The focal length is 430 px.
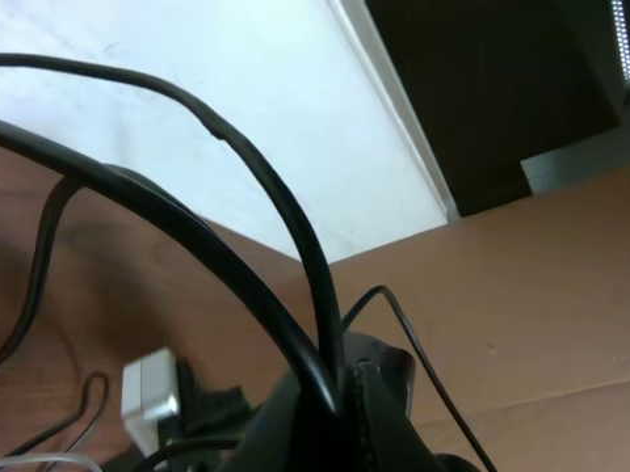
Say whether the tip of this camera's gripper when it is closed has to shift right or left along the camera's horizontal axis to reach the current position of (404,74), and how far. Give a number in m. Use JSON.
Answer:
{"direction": "right", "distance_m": 0.131}

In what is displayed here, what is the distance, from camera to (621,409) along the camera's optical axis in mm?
750

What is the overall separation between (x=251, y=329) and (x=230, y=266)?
2.284ft

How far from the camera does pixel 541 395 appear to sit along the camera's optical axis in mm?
813

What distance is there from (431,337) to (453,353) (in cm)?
5.8

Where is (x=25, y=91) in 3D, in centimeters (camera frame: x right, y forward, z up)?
(-28.0, 42.2, 14.1)

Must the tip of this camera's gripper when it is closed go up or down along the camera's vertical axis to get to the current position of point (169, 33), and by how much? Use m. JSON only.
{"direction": "up", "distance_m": 0.218}

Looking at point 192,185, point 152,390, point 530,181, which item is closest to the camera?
point 152,390

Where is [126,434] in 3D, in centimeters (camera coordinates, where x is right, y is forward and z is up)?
(-20.3, 46.7, -21.5)

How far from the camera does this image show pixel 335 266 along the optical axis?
109.3 centimetres

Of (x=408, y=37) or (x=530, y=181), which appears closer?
(x=408, y=37)

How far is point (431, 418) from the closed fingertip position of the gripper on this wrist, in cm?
91.1

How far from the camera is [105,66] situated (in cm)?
40.8

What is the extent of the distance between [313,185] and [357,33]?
0.300 meters

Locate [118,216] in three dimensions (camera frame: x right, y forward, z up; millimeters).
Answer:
(-252, 558, 25)

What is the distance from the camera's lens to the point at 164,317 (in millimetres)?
576

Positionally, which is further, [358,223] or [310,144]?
[358,223]

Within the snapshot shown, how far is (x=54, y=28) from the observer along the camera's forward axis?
1.201 feet

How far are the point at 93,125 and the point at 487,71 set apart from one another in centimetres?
56.7

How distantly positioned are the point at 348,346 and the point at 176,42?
318mm

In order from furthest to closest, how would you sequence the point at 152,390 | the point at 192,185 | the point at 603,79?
the point at 603,79
the point at 192,185
the point at 152,390

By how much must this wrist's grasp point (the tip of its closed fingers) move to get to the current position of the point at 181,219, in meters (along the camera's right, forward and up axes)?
(-0.028, -0.013, 0.037)

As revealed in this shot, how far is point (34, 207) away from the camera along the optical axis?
1.500 feet

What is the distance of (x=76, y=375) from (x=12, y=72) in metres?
0.297

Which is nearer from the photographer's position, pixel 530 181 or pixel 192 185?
pixel 192 185

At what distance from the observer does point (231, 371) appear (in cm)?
66.6

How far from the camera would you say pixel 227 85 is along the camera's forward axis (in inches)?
18.20
